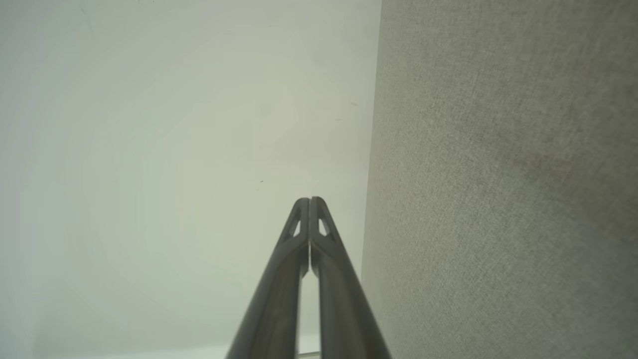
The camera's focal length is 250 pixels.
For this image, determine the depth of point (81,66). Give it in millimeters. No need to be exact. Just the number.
357
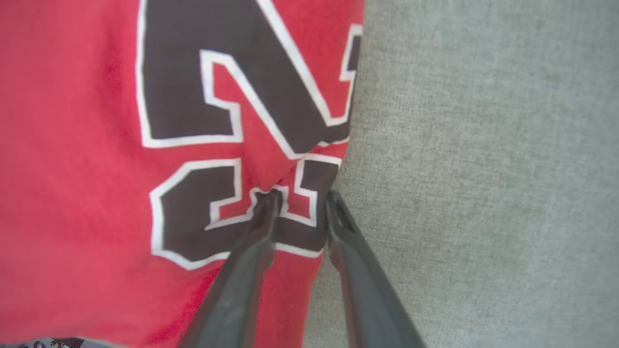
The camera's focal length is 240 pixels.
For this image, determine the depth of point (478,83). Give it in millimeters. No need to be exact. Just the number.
86
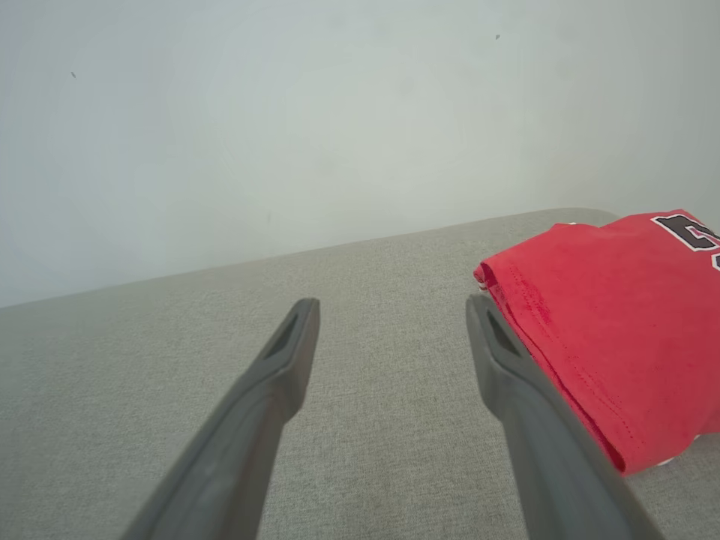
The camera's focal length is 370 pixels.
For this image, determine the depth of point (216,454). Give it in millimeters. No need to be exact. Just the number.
64
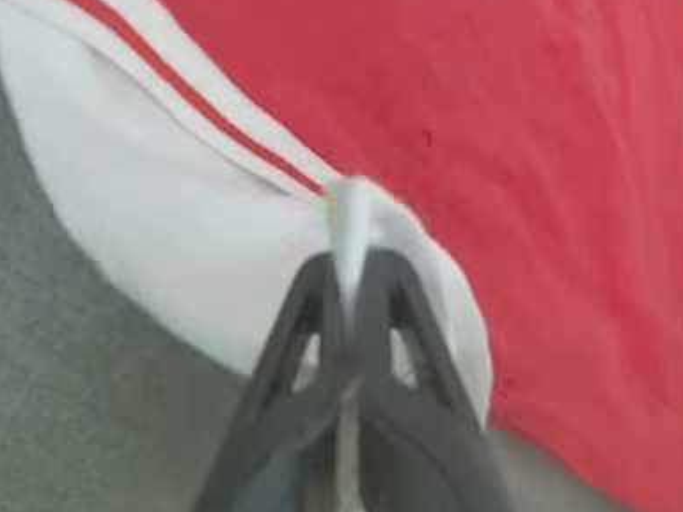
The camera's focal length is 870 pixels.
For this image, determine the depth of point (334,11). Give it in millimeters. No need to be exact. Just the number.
221
